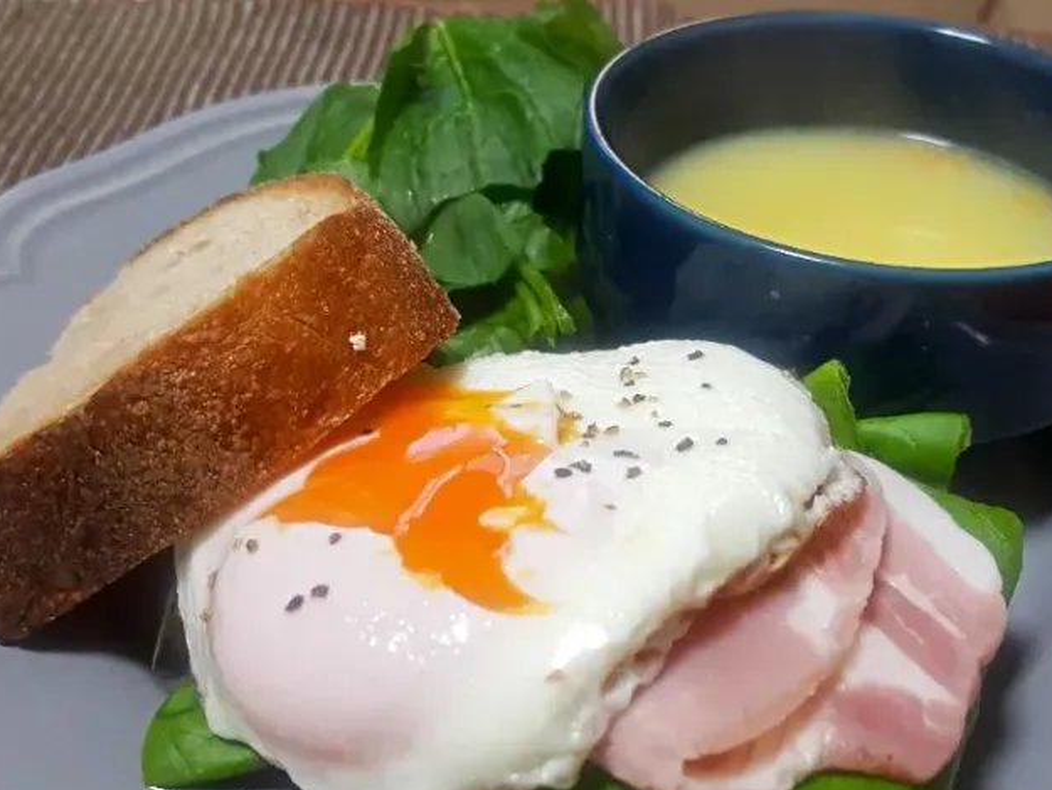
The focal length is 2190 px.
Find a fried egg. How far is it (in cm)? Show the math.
Pixel: (495, 563)
Edge pixels: (207, 709), (813, 406)
Apparent size = √((813 - 207)² + (709 - 406)²) = 678 px
Physical size ≈ 10.0 cm
Distance = focal length · physical size / apparent size = 2190 · 10.0 / 678 = 32.3 cm
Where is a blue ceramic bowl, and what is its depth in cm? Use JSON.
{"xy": [877, 305], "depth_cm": 37.4}
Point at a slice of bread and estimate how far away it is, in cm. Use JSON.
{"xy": [177, 401], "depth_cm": 34.1}
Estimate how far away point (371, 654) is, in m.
0.315
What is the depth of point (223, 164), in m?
0.470
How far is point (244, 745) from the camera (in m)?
0.334
